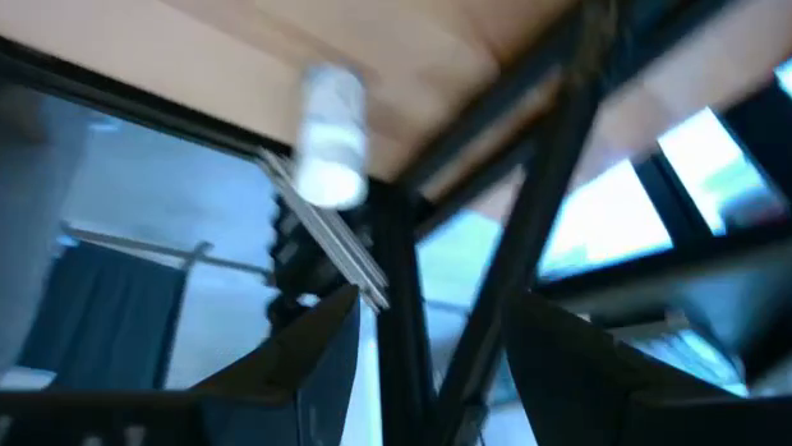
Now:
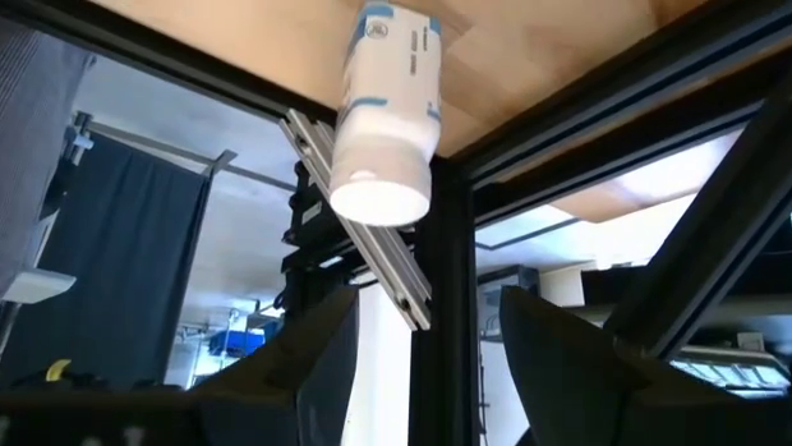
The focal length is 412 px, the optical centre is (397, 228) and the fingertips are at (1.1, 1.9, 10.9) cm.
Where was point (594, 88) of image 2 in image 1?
[470, 109]
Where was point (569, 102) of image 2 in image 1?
[457, 122]
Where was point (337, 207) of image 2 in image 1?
[305, 195]
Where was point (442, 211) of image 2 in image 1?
[388, 223]
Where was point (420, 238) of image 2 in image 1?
[377, 248]
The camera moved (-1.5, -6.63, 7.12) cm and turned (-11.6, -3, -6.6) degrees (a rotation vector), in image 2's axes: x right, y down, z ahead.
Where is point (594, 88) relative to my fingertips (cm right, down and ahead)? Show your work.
Match in image 1: (470, 109)
Lens distortion: small
Without the rotation = (470, 109) rotated by (11.6, 3, 6.6) degrees = (519, 21)
Shift in x = 519 − 594 = -75 px
Pixels from centre = 519 − 397 = 122 px
Depth = (focal length × move right − pixels from centre × move ahead) / shift = (412 × (-1.5) − 122 × 7.12) / (-75) = (-618 − 868.64) / (-75) = -1486.64 / (-75) = 19.8 cm
Right of the camera = (x − centre x) × depth / focal length = (594 − 397) × 19.8 / 412 = 9.5 cm
Down from the camera = (y − centre y) × depth / focal length = (88 − 228) × 19.8 / 412 = -6.7 cm
Offset = (right, down, depth) − fingertips = (9.5, -6.7, 19.8) − (1.1, 1.9, 10.9) = (8.4, -8.6, 8.9) cm
Between the fingers? no
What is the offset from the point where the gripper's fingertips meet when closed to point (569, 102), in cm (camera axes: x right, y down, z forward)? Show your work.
Match in image 1: (457, 122)
Lens distortion: small
Without the rotation = (457, 122) rotated by (11.6, 3, 6.6) degrees = (503, 35)
Shift in y = 35 − 102 = -67 px
Pixels from centre = 35 − 228 = -193 px
Depth = (focal length × move down − pixels from centre × move ahead) / shift = (412 × (-6.63) − (-193) × 7.12) / (-67) = (-2731.56 − (-1374.16)) / (-67) = -1357.4 / (-67) = 20.3 cm
Right of the camera = (x − centre x) × depth / focal length = (569 − 397) × 20.3 / 412 = 8.5 cm
Down from the camera = (y − centre y) × depth / focal length = (102 − 228) × 20.3 / 412 = -6.2 cm
Offset = (right, down, depth) − fingertips = (8.5, -6.2, 20.3) − (1.1, 1.9, 10.9) = (7.4, -8.1, 9.4) cm
Between the fingers? no
